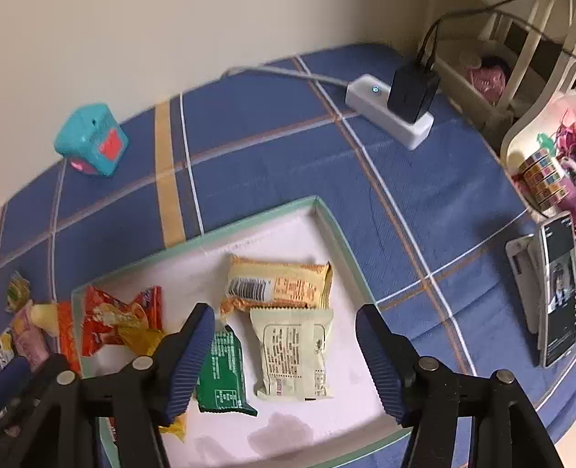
less depth (point 219,361 vs point 349,31) = Point 219,361.
point 482,254 range from camera = 251 mm.
point 234,432 depth estimate = 205 mm.
camera range to point 413,89 = 246 mm.
depth at point 349,85 = 322 mm.
range to point 237,426 = 208 mm.
Distance (point 349,85, point 413,89) = 101 mm.
Distance (point 349,31, point 482,254) = 406 mm.
